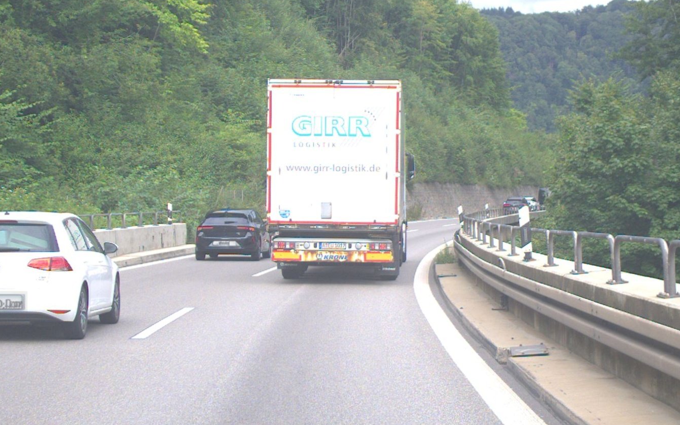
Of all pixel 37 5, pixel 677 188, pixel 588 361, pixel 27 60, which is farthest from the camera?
pixel 37 5

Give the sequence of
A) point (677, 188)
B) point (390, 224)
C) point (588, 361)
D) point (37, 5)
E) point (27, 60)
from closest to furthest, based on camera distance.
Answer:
point (588, 361)
point (390, 224)
point (677, 188)
point (27, 60)
point (37, 5)

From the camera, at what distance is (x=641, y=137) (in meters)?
56.2

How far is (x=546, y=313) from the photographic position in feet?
65.3

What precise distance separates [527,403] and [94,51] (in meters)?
65.5

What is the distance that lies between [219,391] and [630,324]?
3.50 meters

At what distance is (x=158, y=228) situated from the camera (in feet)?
161

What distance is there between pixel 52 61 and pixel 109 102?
23.5 feet

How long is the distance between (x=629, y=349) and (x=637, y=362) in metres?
0.71

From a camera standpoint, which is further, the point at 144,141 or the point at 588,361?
the point at 144,141

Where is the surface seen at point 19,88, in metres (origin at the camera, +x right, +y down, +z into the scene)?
(-12.02, -4.60, 65.12)

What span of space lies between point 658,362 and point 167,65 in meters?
67.8

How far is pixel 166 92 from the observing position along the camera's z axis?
2916 inches

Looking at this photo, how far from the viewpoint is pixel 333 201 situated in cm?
3252

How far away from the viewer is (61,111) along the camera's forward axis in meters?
65.9

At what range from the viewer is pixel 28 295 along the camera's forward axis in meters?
17.8

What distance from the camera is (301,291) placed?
98.8ft

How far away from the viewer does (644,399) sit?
492 inches

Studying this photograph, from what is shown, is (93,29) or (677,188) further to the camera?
(93,29)

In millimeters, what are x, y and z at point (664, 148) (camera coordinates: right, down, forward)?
(10633, -2059, 57338)

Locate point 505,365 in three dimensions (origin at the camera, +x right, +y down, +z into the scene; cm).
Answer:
(160, 146, 1681)

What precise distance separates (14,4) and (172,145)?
397 inches

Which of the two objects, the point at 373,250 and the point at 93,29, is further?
the point at 93,29
